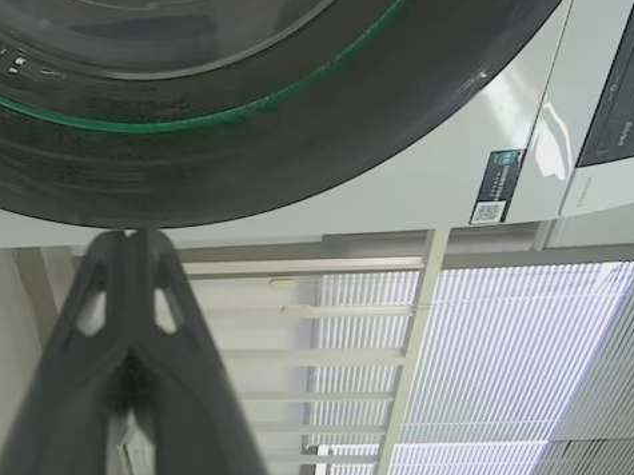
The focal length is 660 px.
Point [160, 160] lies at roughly 380 millimeters from the camera.
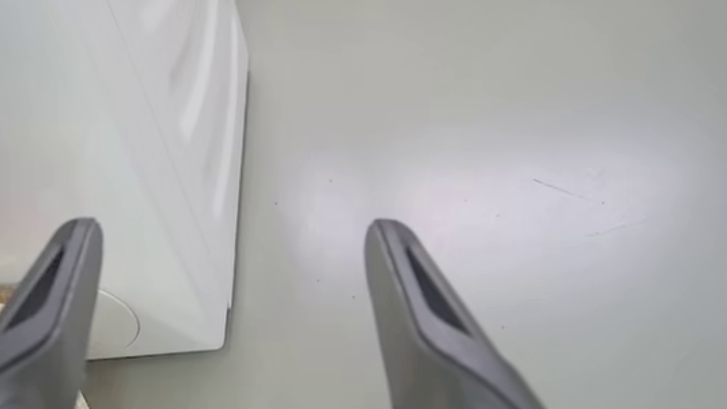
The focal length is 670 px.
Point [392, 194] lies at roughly 646 millimeters from the camera.
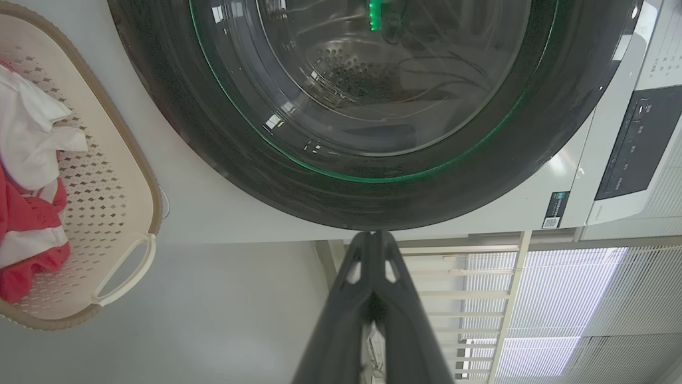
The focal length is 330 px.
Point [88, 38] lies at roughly 364 millimeters from the camera.
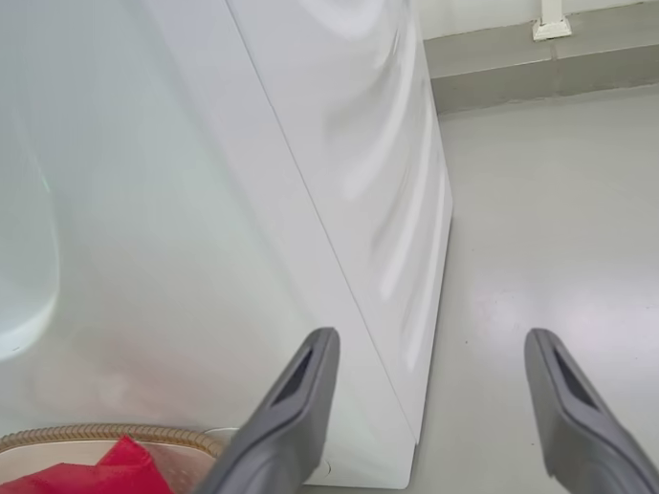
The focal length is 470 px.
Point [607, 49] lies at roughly 791 millimeters from the camera.
